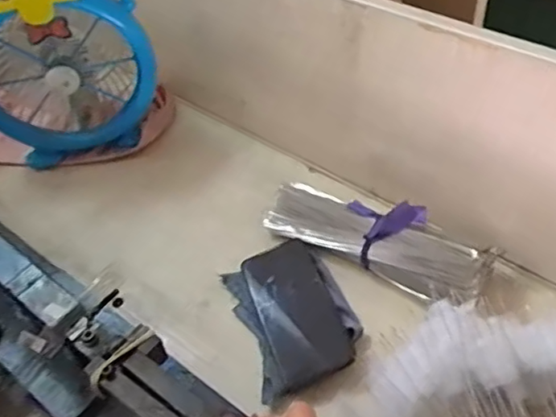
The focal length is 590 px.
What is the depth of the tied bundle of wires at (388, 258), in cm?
66.4
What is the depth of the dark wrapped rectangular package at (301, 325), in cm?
63.5
